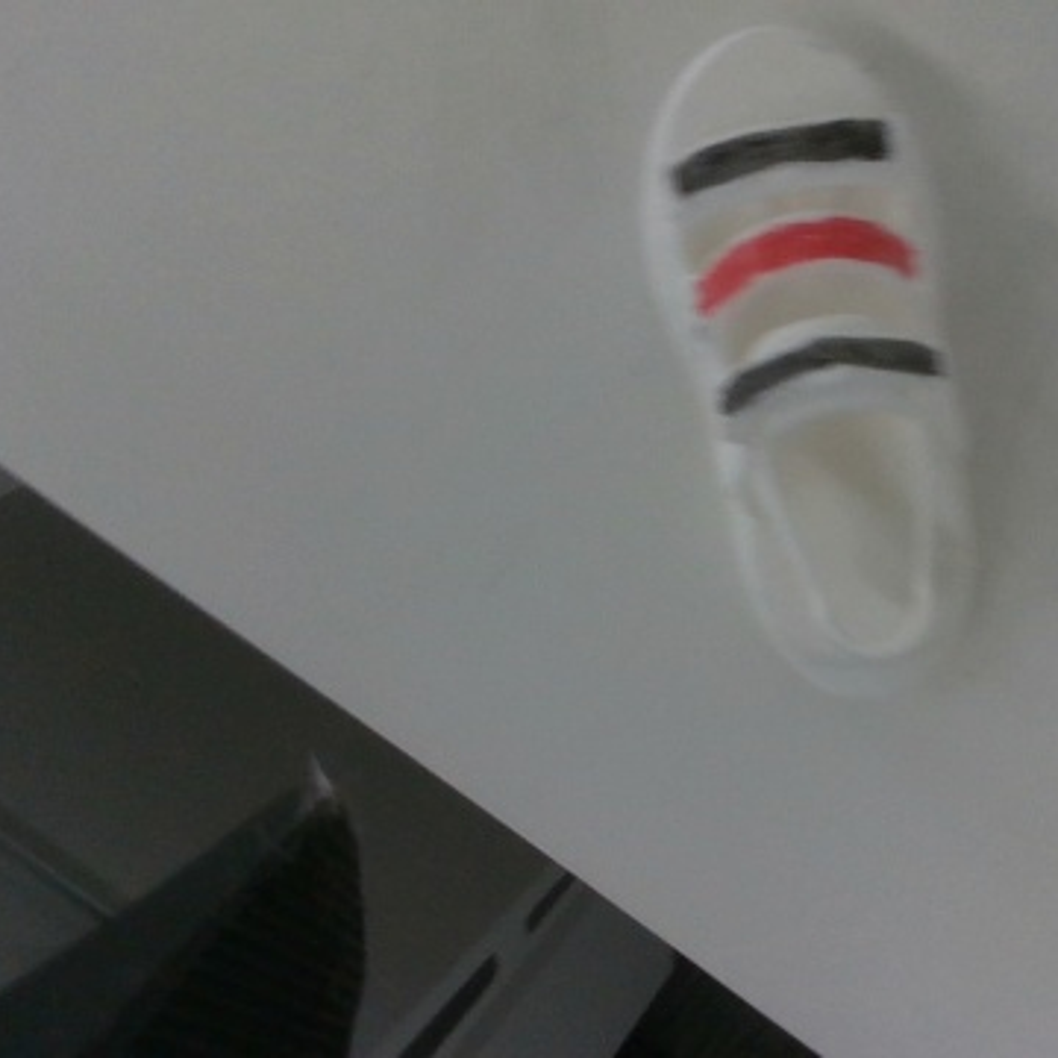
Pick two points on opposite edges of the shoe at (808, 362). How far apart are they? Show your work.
Actual span ≈ 4.8 cm
Endpoints: (694, 379), (944, 342)
Span in pixels = √((944 - 694)² + (379 - 342)²) = 253 px
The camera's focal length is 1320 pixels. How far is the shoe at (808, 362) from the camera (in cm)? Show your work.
Depth = focal length × actual span / span in pixels = 1320 × 4.8 / 253 = 25.0 cm
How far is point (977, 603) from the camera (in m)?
0.287
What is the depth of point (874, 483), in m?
0.267
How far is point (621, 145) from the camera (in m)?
0.275
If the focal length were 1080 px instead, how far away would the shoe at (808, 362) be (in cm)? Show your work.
Depth = focal length × actual span / span in pixels = 1080 × 4.8 / 253 = 20.5 cm
